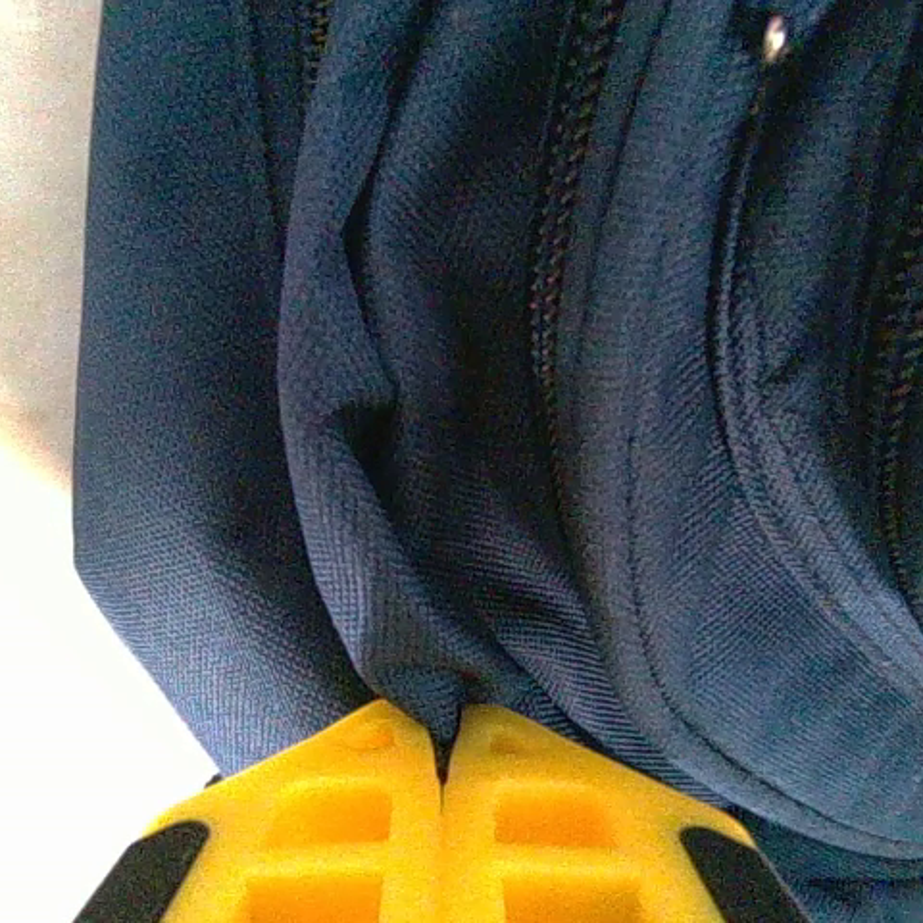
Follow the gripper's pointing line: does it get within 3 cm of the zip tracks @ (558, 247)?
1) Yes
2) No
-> 2
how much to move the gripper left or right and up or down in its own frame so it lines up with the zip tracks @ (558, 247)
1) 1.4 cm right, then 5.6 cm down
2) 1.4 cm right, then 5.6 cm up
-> 2
